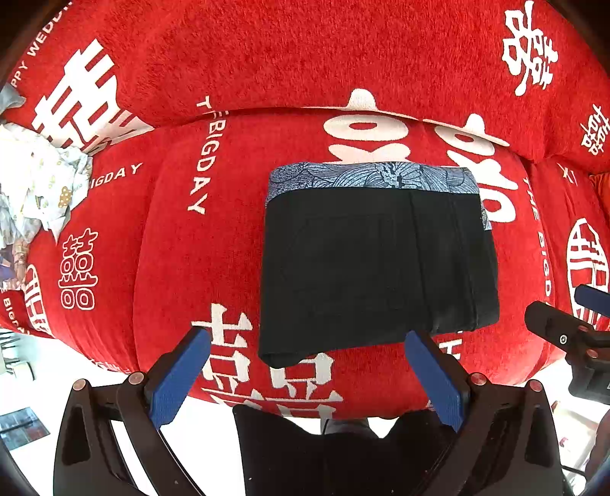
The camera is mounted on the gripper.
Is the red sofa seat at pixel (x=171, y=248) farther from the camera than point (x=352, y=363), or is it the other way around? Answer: The red sofa seat at pixel (x=171, y=248).
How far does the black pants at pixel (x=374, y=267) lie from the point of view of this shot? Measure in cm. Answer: 22.1 cm.
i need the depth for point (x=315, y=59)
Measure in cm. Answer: 23.5 cm.
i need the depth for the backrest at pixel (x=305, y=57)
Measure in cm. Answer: 23.2 cm.
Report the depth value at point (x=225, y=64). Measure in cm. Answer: 23.9 cm.
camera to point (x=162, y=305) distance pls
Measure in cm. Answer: 30.3 cm.
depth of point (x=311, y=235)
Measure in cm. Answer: 22.7 cm.
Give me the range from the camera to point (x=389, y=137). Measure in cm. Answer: 31.7 cm.
